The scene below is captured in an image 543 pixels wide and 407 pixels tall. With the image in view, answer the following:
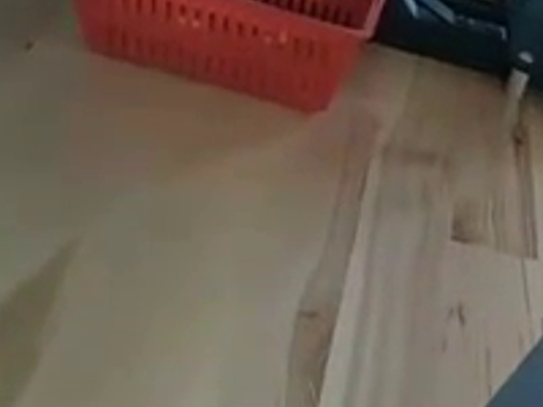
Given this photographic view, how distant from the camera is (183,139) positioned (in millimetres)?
435

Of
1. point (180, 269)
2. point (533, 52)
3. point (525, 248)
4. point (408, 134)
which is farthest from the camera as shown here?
point (533, 52)

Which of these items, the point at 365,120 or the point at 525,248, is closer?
the point at 525,248

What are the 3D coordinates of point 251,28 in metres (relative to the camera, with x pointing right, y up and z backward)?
(-0.008, 0.085, -0.447)

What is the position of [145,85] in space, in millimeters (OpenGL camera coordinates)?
(-58, 58, -464)

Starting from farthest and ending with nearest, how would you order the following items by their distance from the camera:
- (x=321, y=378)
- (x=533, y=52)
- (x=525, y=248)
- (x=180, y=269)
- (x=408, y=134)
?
(x=533, y=52) > (x=408, y=134) > (x=525, y=248) > (x=180, y=269) > (x=321, y=378)

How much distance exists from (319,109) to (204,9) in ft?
0.246

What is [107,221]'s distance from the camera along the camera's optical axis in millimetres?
381

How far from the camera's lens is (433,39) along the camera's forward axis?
1.774 ft

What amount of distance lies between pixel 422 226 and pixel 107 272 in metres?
0.139

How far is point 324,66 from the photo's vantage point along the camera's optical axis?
17.84 inches

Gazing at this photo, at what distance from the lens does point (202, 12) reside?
1.468 ft

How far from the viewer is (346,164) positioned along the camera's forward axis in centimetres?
44.0

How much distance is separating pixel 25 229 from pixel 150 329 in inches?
2.71

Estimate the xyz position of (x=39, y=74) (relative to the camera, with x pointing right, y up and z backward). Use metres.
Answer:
(-0.105, 0.061, -0.458)

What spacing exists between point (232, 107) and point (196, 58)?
0.099 feet

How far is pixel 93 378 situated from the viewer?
1.039 ft

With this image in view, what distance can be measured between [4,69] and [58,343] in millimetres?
177

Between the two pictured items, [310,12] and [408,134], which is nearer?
[408,134]

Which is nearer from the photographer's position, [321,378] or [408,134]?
[321,378]

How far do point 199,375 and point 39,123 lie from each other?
0.522 ft

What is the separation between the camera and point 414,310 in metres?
0.363

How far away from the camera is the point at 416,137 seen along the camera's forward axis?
1.547 feet
